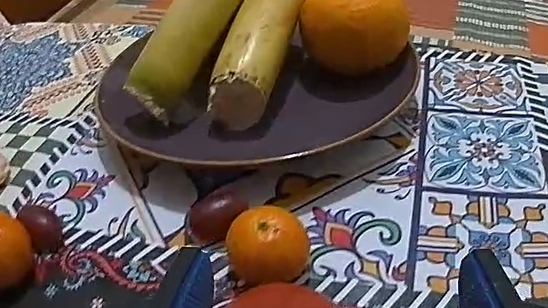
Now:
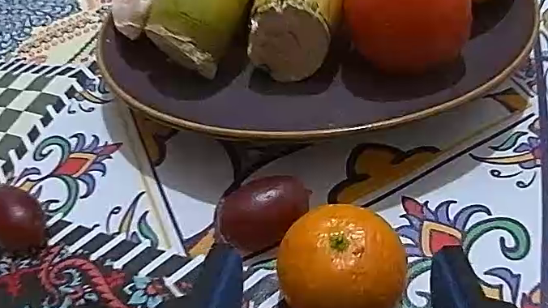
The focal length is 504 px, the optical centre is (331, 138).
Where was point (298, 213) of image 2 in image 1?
[240, 212]
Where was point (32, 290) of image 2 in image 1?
[55, 274]
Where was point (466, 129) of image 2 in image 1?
[362, 161]
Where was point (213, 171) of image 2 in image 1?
[184, 192]
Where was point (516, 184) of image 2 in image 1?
[395, 197]
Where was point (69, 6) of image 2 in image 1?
[61, 71]
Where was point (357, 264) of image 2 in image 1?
[274, 238]
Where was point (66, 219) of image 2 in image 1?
[76, 227]
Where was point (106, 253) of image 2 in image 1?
[108, 247]
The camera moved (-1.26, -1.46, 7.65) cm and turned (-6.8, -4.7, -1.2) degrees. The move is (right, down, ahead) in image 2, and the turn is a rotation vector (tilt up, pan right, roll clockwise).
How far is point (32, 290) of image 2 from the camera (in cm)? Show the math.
Match in image 1: (55, 274)
Lens distortion: too large to triangulate
Estimated depth: about 13.8 cm
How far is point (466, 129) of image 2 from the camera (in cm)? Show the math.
Match in image 1: (362, 161)
Lens distortion: small
With the camera's turn undone = (362, 161) rotated by (6.8, 4.7, 1.2) degrees = (404, 102)
Shift in x = 404 - 466 = -62 px
Pixels from centre = 404 - 331 = 73 px
Depth = (focal length * move right - pixels from centre * move ahead) / shift = (504 * (-1.26) - 73 * 7.65) / (-62) = (-635.04 - 558.45) / (-62) = -1193.49 / (-62) = 19.2 cm
